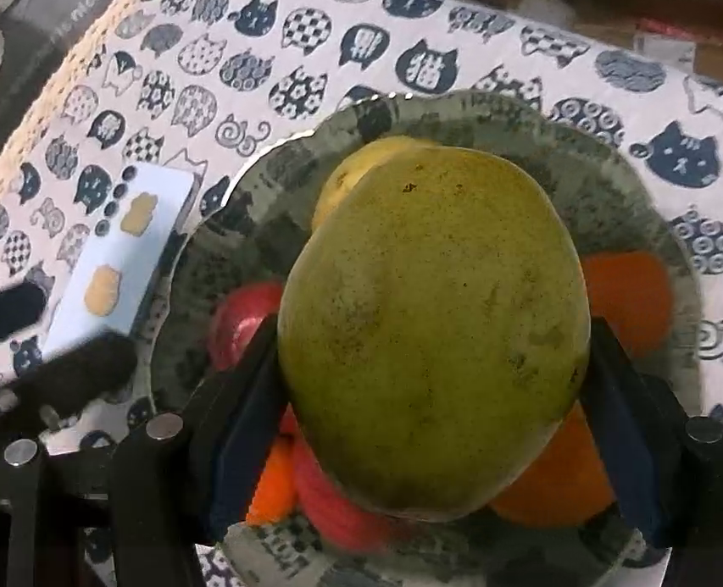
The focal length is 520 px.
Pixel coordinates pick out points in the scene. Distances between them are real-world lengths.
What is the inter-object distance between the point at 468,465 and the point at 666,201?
0.20 m

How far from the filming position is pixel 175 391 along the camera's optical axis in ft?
0.83

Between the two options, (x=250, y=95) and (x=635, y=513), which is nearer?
(x=635, y=513)

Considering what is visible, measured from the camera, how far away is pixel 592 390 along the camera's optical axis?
99 millimetres

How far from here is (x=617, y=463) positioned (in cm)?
8.3

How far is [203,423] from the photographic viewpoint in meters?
0.09

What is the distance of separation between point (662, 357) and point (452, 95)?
7.19 inches

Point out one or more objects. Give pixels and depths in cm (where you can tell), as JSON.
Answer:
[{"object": "large green mango", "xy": [431, 333], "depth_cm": 8.5}, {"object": "bowl", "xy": [614, 205]}]

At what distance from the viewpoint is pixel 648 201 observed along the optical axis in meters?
0.19

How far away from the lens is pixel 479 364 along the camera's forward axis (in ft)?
0.28

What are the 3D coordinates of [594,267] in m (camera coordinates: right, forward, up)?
(0.084, 0.177, 0.008)

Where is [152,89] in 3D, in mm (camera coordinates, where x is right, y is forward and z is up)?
(-172, 374, 154)

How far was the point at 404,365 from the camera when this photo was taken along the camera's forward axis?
87 mm

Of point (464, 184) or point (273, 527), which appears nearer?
point (464, 184)

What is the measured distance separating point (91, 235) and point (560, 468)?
331 millimetres

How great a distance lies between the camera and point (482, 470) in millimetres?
92

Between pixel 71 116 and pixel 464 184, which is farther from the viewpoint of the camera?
pixel 71 116
